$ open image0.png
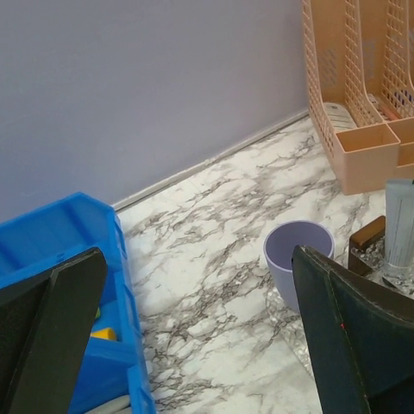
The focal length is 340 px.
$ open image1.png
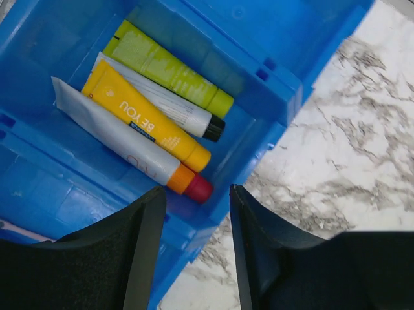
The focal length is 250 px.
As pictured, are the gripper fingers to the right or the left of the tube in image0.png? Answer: left
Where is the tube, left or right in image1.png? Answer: left
